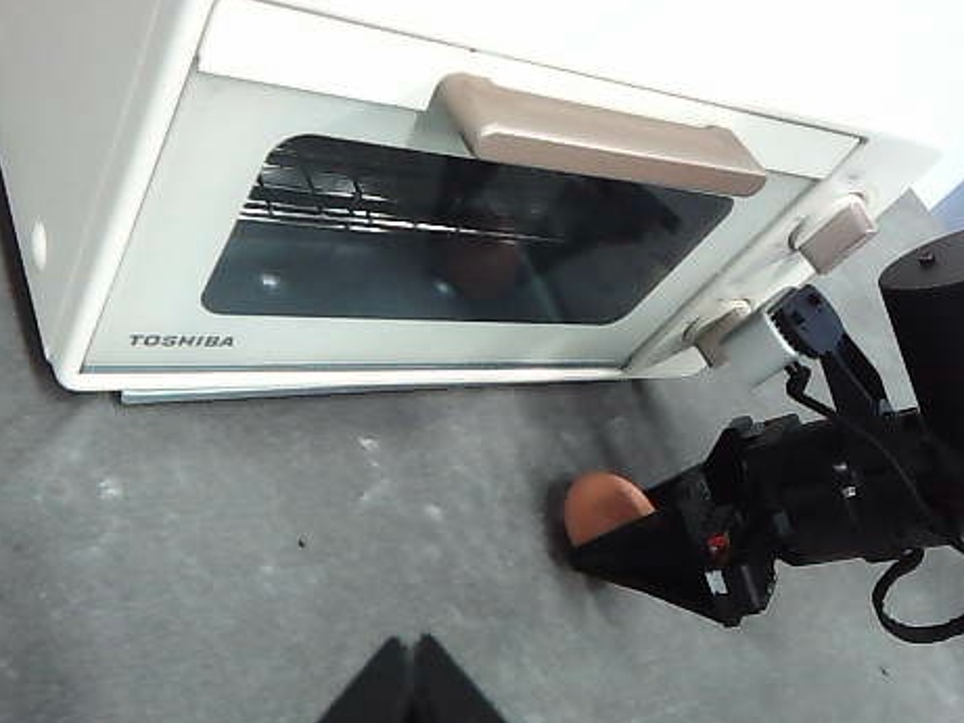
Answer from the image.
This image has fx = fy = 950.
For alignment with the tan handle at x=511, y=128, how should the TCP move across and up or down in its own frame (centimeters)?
To line the gripper up with the tan handle at x=511, y=128 in its own frame, it should move 2.7 centimeters to the right and 5.7 centimeters up.
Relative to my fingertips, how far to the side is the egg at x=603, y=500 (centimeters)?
Approximately 9.1 centimeters to the right.
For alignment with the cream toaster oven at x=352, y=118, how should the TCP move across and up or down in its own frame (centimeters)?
You'd move 1.9 centimeters to the left and 6.0 centimeters up.
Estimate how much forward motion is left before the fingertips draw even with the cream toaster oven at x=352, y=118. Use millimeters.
196 millimeters from the fingertips.
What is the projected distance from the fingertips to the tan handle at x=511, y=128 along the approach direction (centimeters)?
18.6 centimeters from the fingertips.
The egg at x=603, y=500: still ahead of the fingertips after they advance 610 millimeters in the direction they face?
No.
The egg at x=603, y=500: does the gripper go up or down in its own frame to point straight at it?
In the tool frame, pointing straight at the egg at x=603, y=500 requires the gripper to move down.
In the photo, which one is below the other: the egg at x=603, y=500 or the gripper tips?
The gripper tips appear below the egg at x=603, y=500 in the photo.
